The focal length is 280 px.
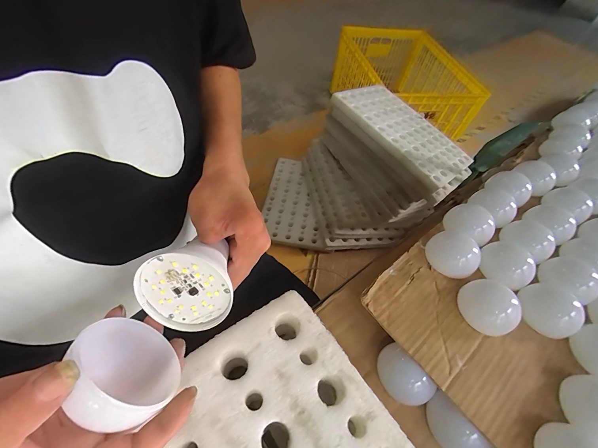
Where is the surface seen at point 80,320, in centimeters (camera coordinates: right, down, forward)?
(-19.1, 8.5, 24.8)

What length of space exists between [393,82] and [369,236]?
167.3cm

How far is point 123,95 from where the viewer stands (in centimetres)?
19.1

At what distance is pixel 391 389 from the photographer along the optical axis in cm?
32.6

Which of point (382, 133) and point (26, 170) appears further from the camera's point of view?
point (382, 133)

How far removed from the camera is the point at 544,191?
49.8 centimetres

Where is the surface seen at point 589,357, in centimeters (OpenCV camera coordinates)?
(33.5, 15.4, 32.7)

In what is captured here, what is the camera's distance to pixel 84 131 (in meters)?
0.19

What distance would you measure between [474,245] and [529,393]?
0.564ft

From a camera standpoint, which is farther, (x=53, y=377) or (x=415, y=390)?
(x=415, y=390)

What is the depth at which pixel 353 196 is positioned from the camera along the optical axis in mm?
1286

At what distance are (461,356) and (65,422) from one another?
35.9 cm

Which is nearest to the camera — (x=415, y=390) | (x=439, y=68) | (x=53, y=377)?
(x=53, y=377)

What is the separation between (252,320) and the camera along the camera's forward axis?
0.946ft

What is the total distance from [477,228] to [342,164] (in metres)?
0.97

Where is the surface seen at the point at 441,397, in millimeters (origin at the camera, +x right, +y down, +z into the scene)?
(157, 191, 312)

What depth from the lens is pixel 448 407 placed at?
1.010 feet

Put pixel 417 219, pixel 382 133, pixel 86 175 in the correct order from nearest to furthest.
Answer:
pixel 86 175 < pixel 382 133 < pixel 417 219

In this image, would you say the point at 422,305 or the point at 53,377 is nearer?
the point at 53,377

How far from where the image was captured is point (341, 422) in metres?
0.25

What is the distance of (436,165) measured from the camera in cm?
109.1

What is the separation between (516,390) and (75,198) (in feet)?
1.50

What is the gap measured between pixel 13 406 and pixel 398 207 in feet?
3.76
